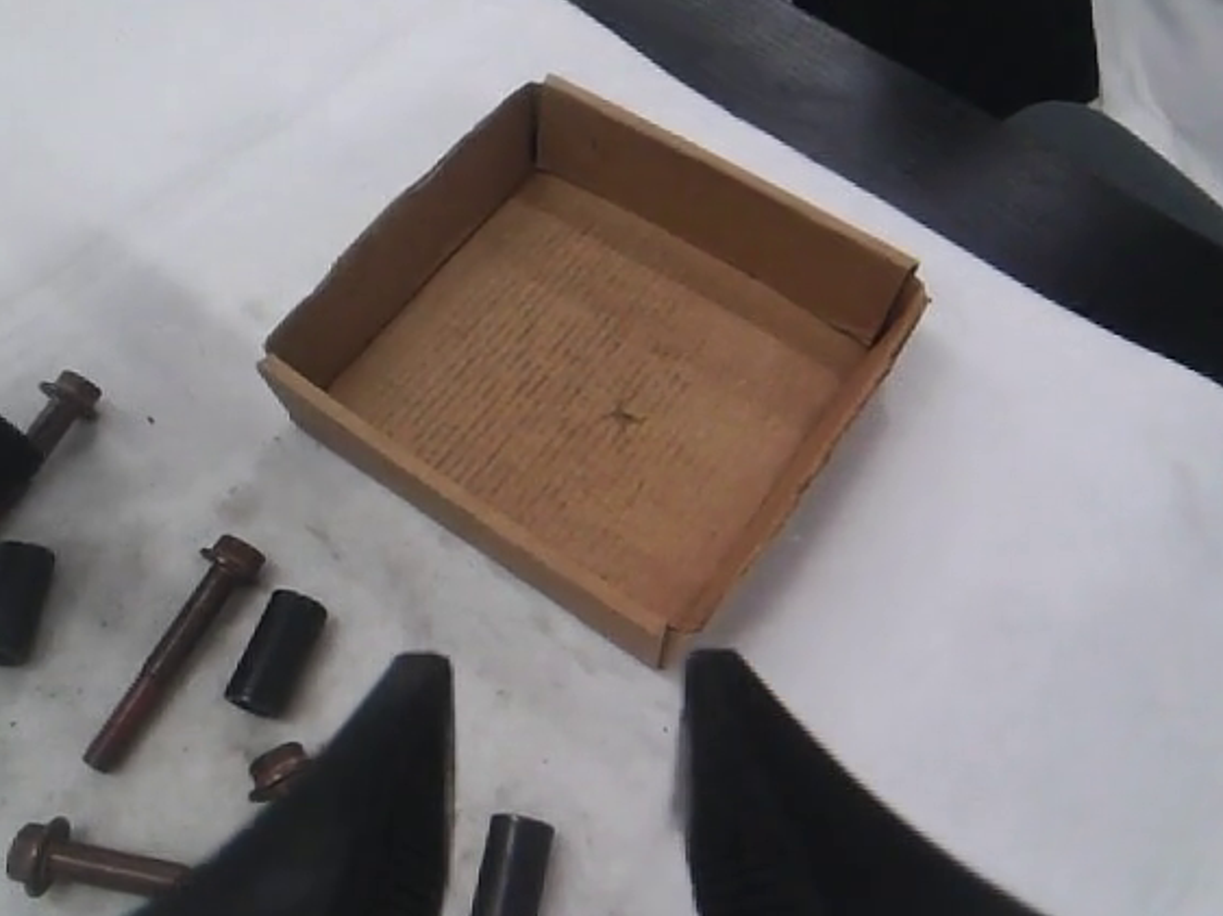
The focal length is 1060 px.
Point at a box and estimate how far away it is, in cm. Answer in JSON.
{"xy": [462, 505], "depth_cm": 30.6}
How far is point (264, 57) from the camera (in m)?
0.444
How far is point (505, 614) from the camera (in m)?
0.332
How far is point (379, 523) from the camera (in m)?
0.346
